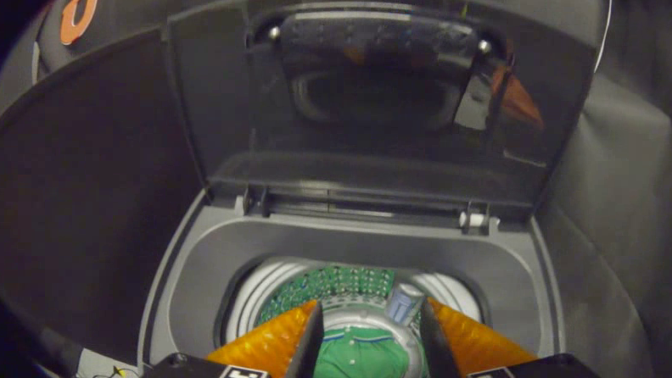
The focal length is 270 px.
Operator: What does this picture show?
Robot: It shows an open top-loading washing machine with green fabric in its drum, and a gripper with orange fingers reaching toward it.
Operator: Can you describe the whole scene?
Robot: A grey top-loading washing machine stands open with its smoky see-through lid raised, and green fabric lies inside the metal drum. Two orange gripper fingers with black parts reach in from the bottom of the view. Dark surfaces surround the machine.
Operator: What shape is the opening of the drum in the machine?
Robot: The drum's opening is rounded.
Operator: Less than 500 mm between the lens and the grey top-loading washing machine at pixel (193, 288)? True or false?
Robot: true
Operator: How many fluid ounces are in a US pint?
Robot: There are 16 US fluid ounces in a US pint.
